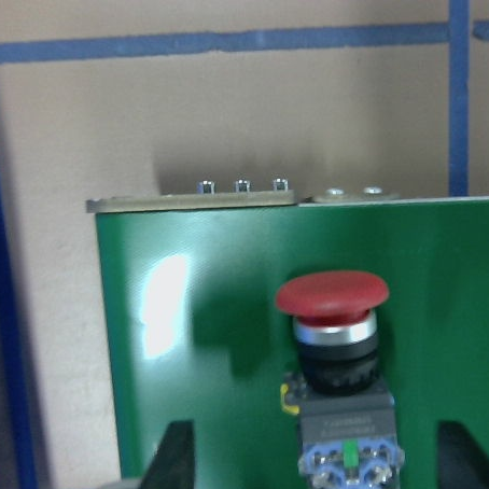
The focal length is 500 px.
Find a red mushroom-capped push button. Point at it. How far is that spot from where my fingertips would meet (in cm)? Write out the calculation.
Where the fingertips would meet: pixel (321, 439), depth ≈ 16.0 cm
Red mushroom-capped push button: pixel (326, 298), depth ≈ 19.7 cm
Ahead = object depth − fingertip depth = 19.7 − 16.0 = 3.7 cm
Right of the fingertips ≈ 0.5 cm
Down from the fingertips ≈ -4.2 cm
Straight-line distance = √(ahead² + right² + down²) = √(3.7² + 0.5² + (-4.2)²) = 5.6 cm
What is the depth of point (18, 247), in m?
0.29
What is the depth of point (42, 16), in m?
0.28
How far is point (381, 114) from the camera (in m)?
0.29
